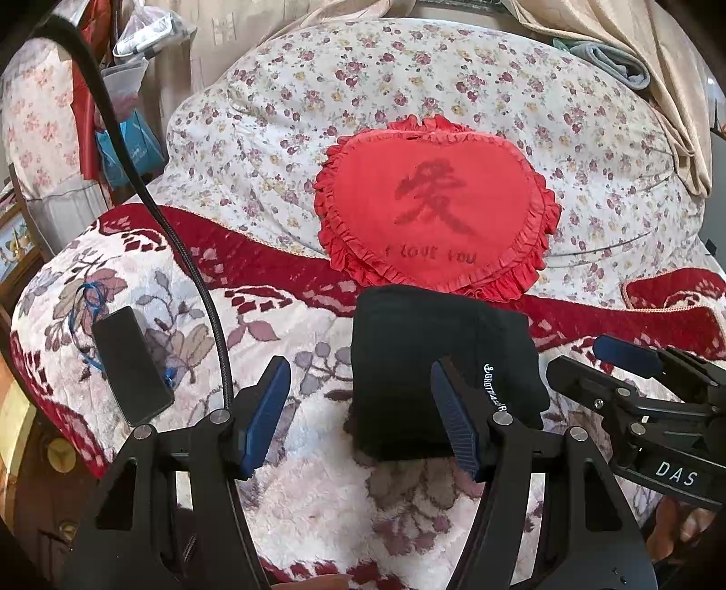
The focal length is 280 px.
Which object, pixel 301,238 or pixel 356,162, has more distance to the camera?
Pixel 301,238.
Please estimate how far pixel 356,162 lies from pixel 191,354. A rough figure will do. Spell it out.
Three hundred eighty-seven millimetres.
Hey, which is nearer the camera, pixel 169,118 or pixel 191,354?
Pixel 191,354.
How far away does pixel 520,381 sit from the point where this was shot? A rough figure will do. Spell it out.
Two hundred thirty-two millimetres.
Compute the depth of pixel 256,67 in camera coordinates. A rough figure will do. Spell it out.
Four hundred sixty-six millimetres.
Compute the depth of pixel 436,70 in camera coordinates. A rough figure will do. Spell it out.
Four hundred fourteen millimetres.
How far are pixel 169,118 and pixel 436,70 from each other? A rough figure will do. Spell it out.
One thousand sixteen millimetres.
